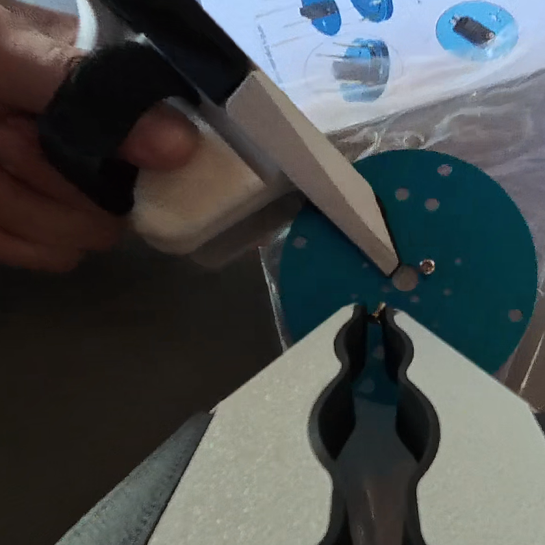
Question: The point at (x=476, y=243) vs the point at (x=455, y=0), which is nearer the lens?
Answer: the point at (x=476, y=243)

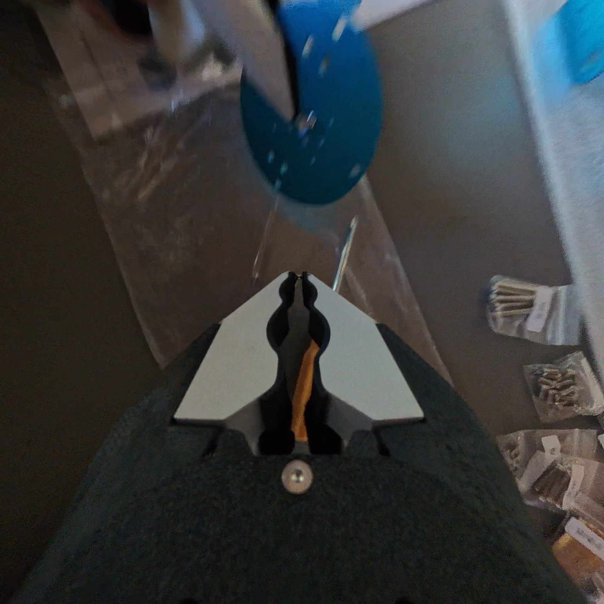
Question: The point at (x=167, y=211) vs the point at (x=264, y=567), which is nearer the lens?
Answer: the point at (x=264, y=567)

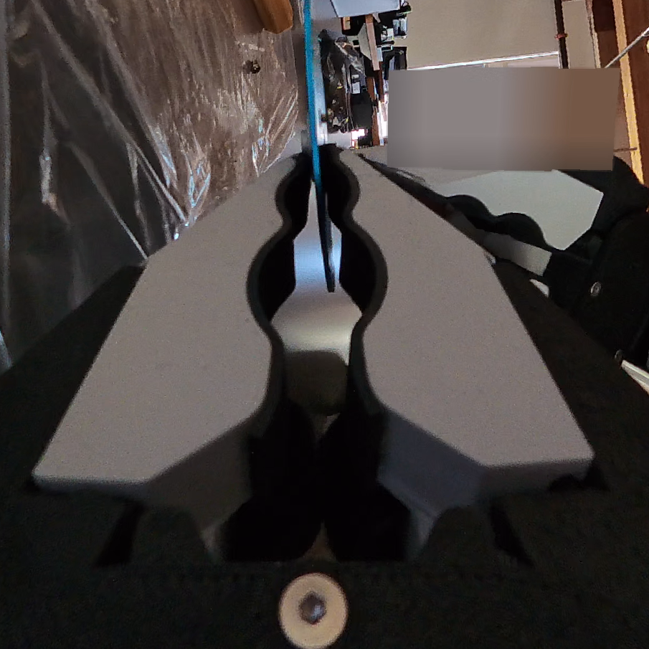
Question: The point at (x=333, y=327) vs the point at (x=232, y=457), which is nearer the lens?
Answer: the point at (x=232, y=457)

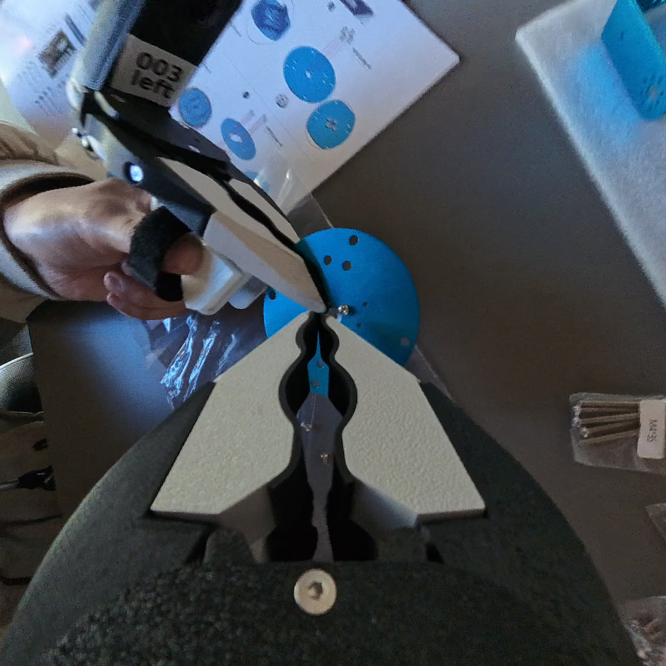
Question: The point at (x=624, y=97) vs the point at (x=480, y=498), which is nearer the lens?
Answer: the point at (x=480, y=498)

